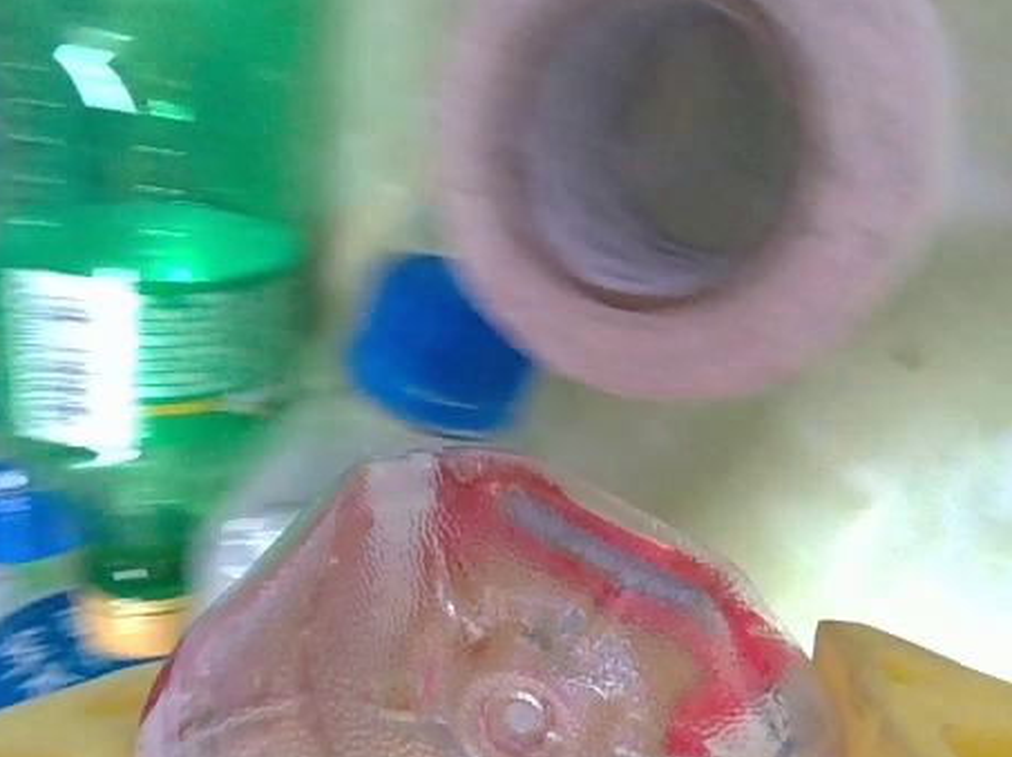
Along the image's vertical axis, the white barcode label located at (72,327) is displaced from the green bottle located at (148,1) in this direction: down.
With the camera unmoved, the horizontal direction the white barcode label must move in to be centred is right.
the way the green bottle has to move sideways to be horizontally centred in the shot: right.
